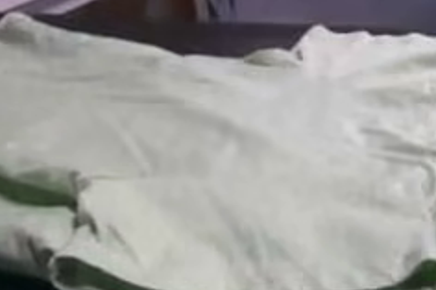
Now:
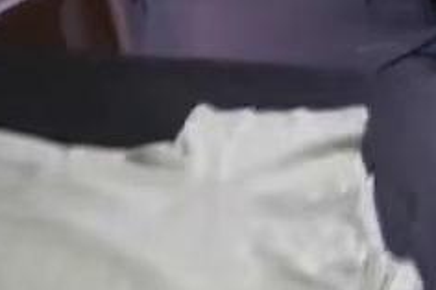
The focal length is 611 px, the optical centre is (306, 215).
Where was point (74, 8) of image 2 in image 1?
[160, 3]
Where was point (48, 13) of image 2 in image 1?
[134, 11]
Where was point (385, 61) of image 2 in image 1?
out of view
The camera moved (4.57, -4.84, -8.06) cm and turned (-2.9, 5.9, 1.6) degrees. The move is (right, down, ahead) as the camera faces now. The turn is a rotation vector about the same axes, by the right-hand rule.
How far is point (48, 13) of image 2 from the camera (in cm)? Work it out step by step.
Same point in image 1: (134, 11)
Lens distortion: small
Corrected for the turn = (134, 11) rotated by (2.9, -5.9, -1.6) degrees = (53, -26)
Disparity in y = -26 - 13 = -39 px
Pixels from centre = -26 - 215 = -241 px
Depth = (focal length × move down - pixels from centre × move ahead) / disparity = (611 × (-4.84) - (-241) × (-8.06)) / (-39) = (-2957.24 - 1942.46) / (-39) = -4899.7 / (-39) = 125.6 cm
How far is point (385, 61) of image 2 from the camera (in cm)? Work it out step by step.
Same point in image 1: out of view, so can't triangulate
Depth ≈ 265.5 cm
